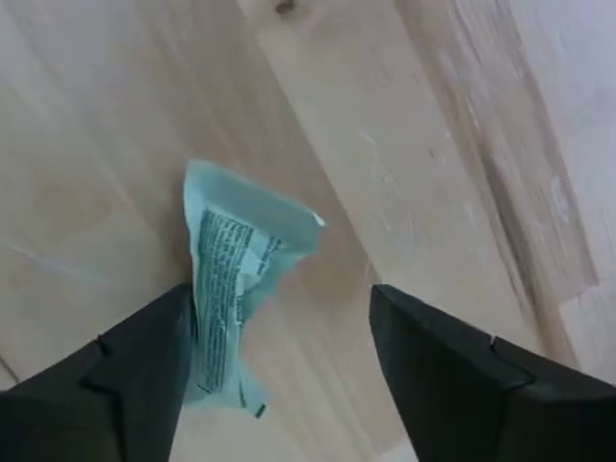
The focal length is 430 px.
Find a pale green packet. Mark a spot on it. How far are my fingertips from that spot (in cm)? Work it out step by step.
Where the fingertips would meet: pixel (292, 308), depth ≈ 10.9 cm
Pale green packet: pixel (256, 231), depth ≈ 10.0 cm
Ahead = object depth − fingertip depth = 10.0 − 10.9 = -0.9 cm
Right of the fingertips ≈ -0.9 cm
Down from the fingertips ≈ -1.9 cm
Total distance = √(ahead² + right² + down²) = √((-0.9)² + (-0.9)² + (-1.9)²) = 2.3 cm
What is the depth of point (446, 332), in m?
0.080
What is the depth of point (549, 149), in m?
0.111
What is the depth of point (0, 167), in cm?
9.6
